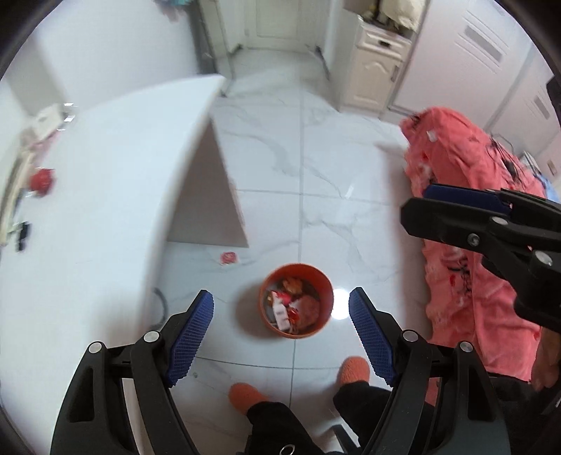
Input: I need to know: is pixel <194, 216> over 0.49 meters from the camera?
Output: yes
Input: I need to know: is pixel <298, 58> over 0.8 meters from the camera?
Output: yes
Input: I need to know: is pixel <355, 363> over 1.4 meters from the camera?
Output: no
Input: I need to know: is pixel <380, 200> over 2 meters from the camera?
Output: no
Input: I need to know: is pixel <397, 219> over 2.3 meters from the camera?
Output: no
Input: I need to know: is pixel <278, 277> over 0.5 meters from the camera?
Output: yes
